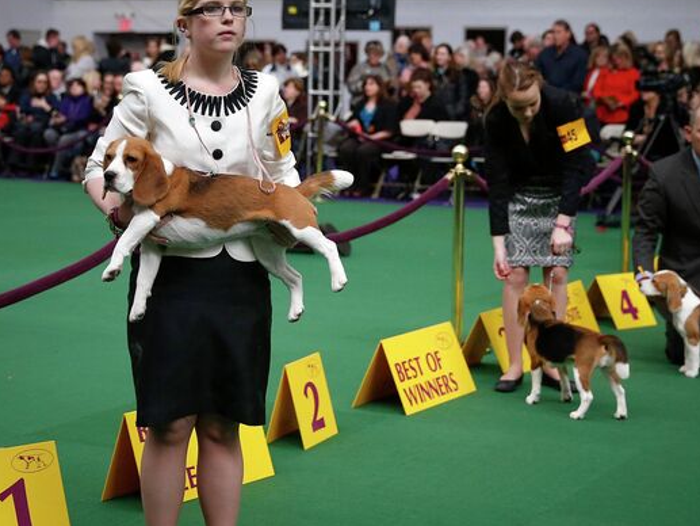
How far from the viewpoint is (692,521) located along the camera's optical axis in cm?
438

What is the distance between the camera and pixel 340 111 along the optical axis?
16.6 metres

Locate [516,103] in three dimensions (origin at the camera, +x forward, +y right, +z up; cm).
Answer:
(589, 74, 71)

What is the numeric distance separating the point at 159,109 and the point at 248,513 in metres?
1.64

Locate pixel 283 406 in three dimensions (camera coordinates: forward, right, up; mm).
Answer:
(5249, -264, -569)

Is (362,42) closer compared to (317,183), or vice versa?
(317,183)

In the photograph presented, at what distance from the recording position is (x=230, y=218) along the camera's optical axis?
10.7 ft

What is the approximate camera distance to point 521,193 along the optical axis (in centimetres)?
619

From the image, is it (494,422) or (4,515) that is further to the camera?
(494,422)

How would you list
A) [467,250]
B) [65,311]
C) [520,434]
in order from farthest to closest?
[467,250] > [65,311] > [520,434]

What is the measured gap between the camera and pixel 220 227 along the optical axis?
3.27 metres

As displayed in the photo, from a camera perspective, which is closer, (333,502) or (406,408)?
(333,502)

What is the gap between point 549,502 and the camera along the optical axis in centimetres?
457

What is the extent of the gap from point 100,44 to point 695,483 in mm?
22917

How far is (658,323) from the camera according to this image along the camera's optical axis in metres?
8.09

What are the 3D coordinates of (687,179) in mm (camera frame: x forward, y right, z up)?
(6935, 1764, 435)

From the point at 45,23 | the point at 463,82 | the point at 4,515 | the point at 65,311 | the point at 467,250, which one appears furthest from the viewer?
the point at 45,23

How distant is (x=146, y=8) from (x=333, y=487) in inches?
856

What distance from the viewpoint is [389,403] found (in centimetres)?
597

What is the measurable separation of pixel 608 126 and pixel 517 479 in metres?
9.52

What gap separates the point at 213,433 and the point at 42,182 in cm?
1373

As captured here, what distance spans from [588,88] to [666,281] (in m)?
8.02

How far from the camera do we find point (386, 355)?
19.1 feet
